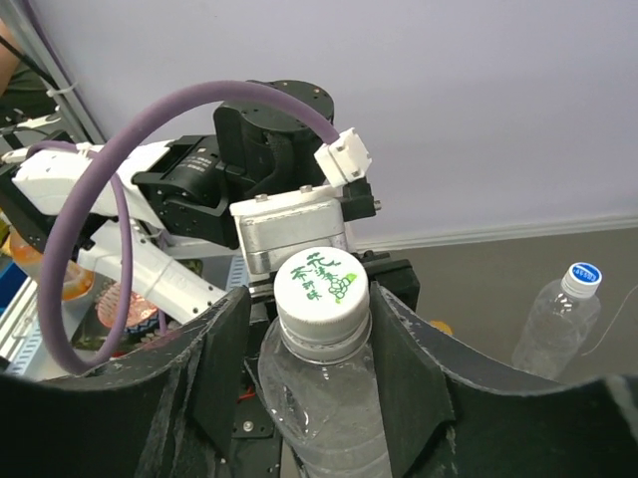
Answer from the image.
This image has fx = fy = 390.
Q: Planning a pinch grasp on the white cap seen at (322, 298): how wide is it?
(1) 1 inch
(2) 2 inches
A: (1)
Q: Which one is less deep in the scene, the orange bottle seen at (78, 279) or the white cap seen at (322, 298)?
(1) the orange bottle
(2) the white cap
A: (2)
